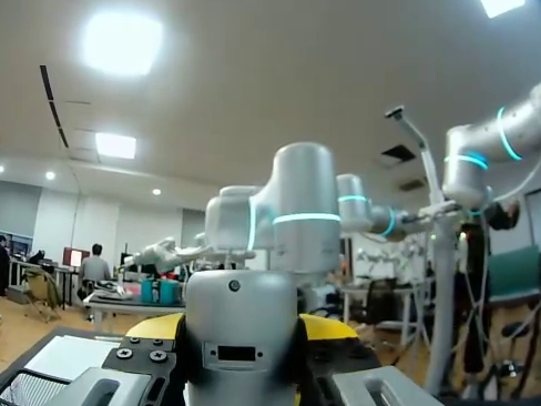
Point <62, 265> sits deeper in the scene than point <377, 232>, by 2.20 m.
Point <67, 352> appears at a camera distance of 0.29 m.
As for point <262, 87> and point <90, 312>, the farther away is point <90, 312>.
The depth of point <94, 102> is 1.86 m.
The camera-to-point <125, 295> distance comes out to 1.32 m.
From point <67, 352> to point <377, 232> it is 1.02 m.
